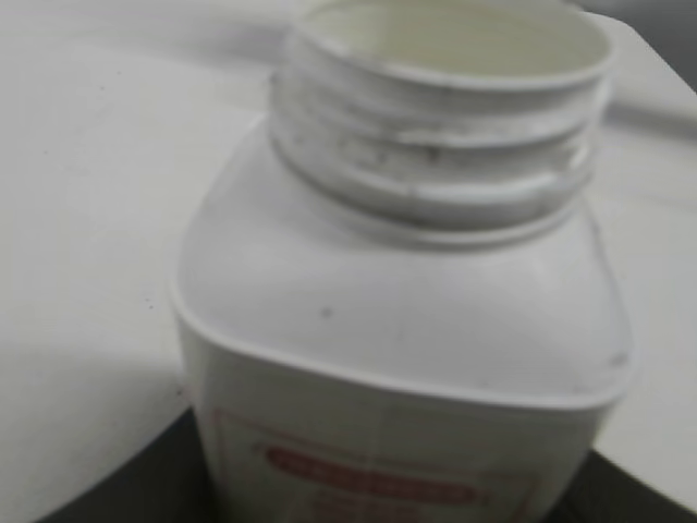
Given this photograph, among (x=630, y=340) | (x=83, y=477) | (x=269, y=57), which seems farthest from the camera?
(x=269, y=57)

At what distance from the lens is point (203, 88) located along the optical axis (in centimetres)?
29.6

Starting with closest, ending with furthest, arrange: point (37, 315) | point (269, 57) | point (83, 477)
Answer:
1. point (83, 477)
2. point (37, 315)
3. point (269, 57)

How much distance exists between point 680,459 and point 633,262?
0.329 feet

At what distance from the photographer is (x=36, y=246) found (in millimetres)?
187

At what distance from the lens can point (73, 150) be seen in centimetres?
23.2

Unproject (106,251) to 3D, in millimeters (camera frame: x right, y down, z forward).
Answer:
(-86, 3, 191)

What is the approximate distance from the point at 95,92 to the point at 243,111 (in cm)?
7.3

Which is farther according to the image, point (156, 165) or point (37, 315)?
point (156, 165)

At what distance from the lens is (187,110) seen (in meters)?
0.275

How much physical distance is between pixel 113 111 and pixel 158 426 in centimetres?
17.4

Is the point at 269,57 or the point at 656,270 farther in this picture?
the point at 269,57

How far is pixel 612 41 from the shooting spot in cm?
48.3

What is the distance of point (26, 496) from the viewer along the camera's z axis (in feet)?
0.408

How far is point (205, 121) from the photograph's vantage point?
10.64 inches

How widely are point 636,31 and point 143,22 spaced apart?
1.823 feet

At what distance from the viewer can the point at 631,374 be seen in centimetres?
18.8

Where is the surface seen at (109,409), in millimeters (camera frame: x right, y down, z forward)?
(-65, 45, 147)

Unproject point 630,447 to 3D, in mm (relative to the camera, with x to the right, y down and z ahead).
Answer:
(86, 62, 166)

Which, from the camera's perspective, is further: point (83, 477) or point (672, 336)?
point (672, 336)

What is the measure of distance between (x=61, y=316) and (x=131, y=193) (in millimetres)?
66

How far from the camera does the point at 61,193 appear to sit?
0.210 meters

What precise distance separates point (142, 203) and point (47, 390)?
0.087 m
